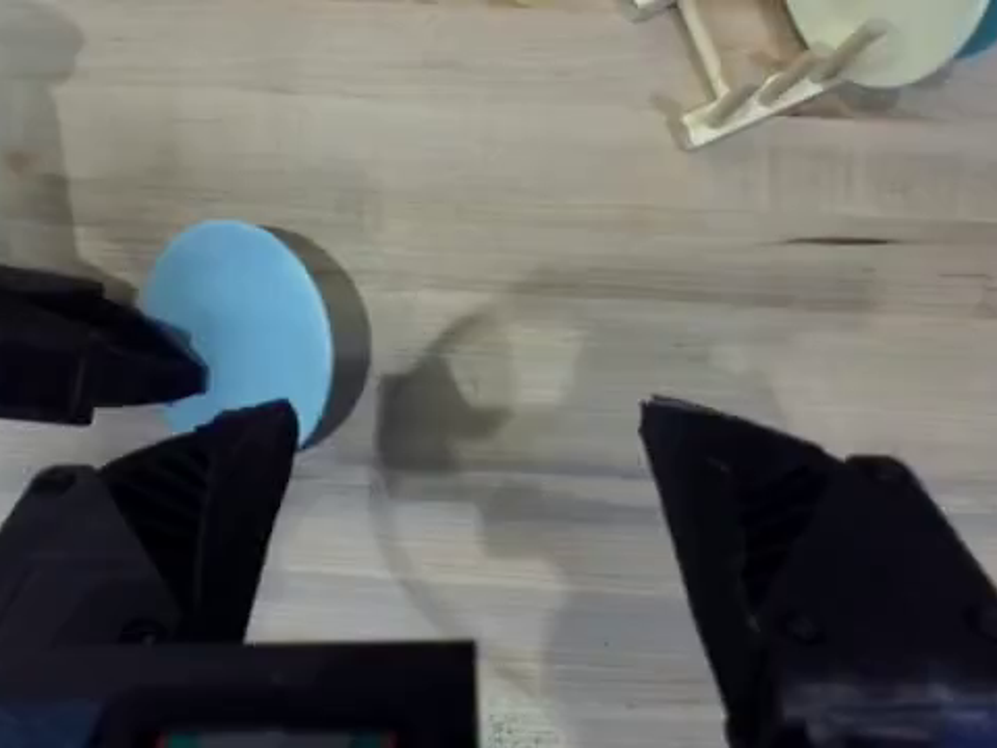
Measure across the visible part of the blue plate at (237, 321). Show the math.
Physical span: about 8.6 cm
Edges: (158, 321), (330, 339)
Apparent span = sqrt((330 - 158)^2 + (339 - 321)^2) = 173 px
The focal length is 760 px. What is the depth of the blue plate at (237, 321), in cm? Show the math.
Depth = focal length * physical span / apparent span = 760 * 8.6 / 173 = 37.8 cm
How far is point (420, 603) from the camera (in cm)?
38.1
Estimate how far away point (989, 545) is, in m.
0.37
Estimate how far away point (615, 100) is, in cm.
36.5
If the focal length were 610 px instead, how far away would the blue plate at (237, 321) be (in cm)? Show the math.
Depth = focal length * physical span / apparent span = 610 * 8.6 / 173 = 30.3 cm
